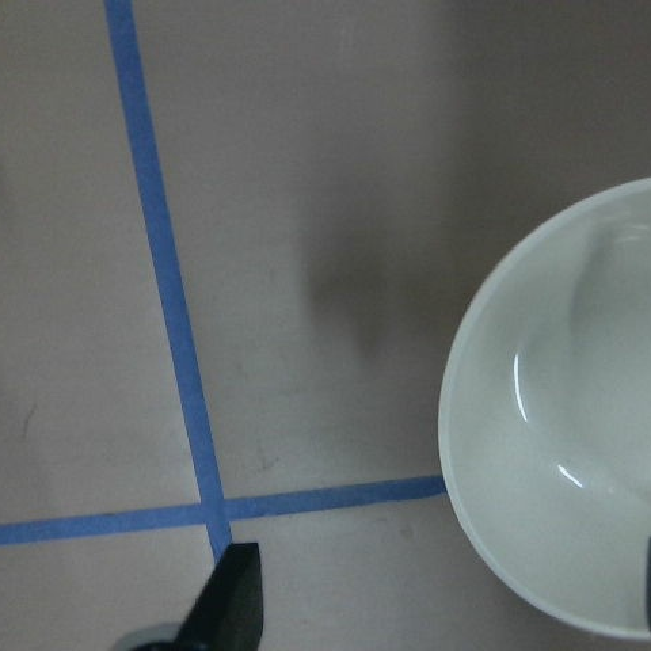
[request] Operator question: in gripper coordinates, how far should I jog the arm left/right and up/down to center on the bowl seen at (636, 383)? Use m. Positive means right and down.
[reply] (0.086, -0.022)
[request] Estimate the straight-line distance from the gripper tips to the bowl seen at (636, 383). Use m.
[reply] 0.141
